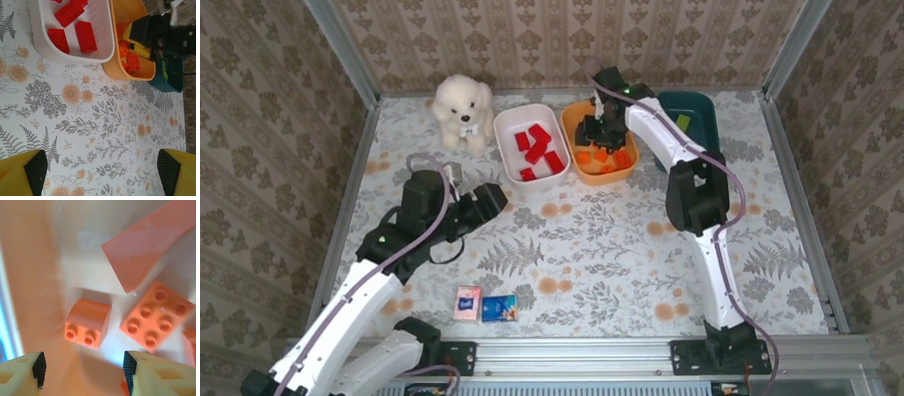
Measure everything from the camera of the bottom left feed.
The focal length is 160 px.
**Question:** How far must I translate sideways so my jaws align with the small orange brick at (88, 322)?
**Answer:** right: 0.3 cm

